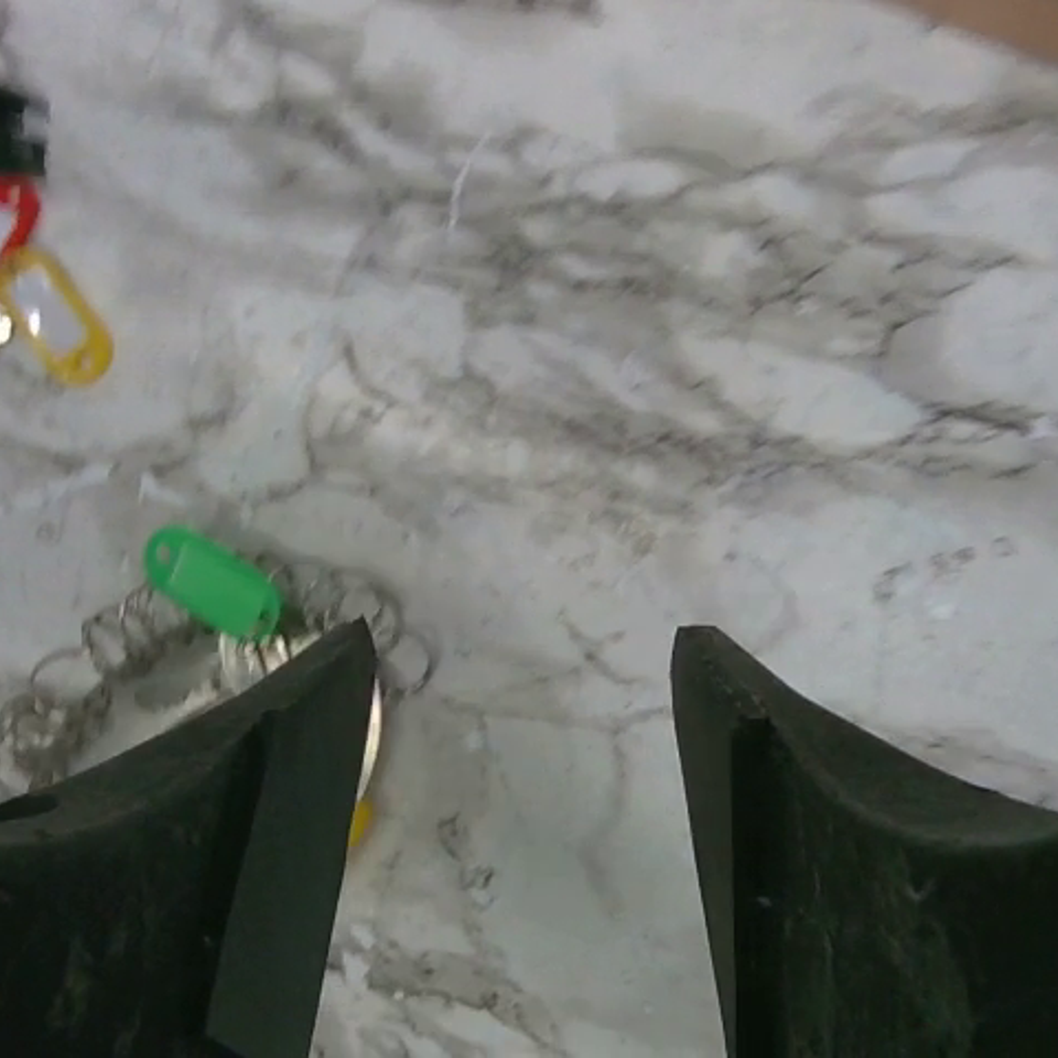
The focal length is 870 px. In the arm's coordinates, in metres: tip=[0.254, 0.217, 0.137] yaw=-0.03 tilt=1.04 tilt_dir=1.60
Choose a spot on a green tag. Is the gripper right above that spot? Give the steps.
Green tag: at (219, 583)
Spot straight below the gripper: (572, 653)
Gap right in the image: about -0.101 m
Gap up in the image: about 0.021 m
Image right, in the arm's axes = (cos(yaw), sin(yaw)) = (cos(-0.03), sin(-0.03)) = (1.000, -0.030)
Image up, in the arm's axes = (-sin(yaw), cos(yaw)) = (0.030, 1.000)
Move = gap right * image right + gap up * image up = -0.101 * (1.000, -0.030) + 0.021 * (0.030, 1.000) = (-0.100, 0.024) m
New position = tip + move = (0.254, 0.217) + (-0.100, 0.024) = (0.154, 0.241) m
Length of the move = sqrt((-0.100)^2 + 0.024^2) = 0.103 m
Lined up (within 0.02 m)? 0.103 >= 0.02, so no
